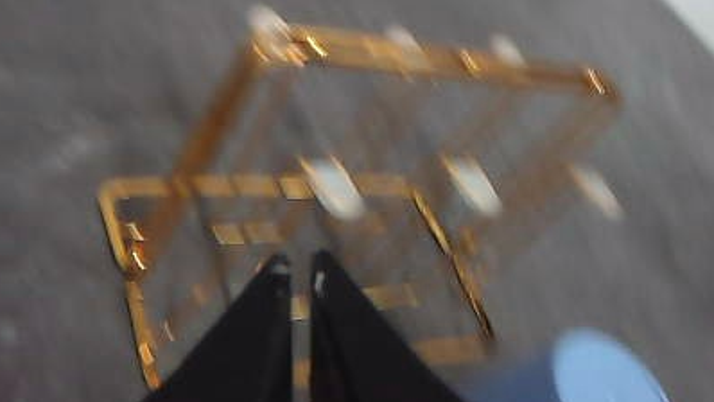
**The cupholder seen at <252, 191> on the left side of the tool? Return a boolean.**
True

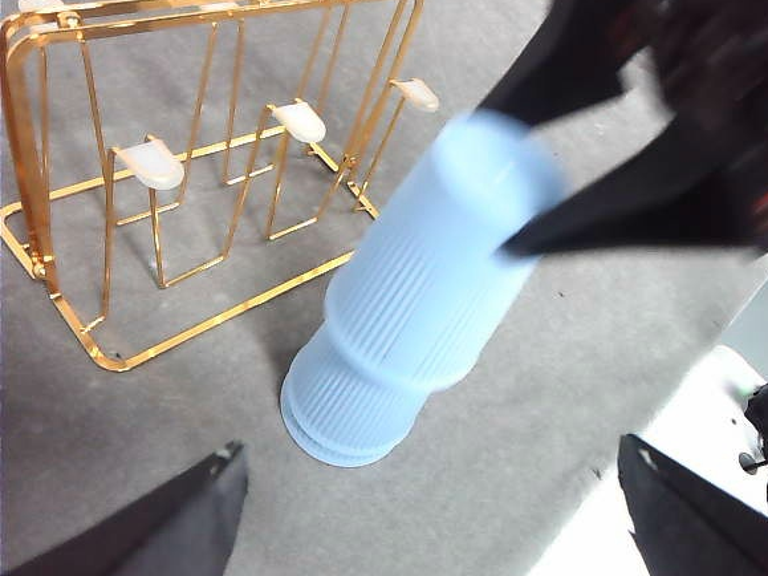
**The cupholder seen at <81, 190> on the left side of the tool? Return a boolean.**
True

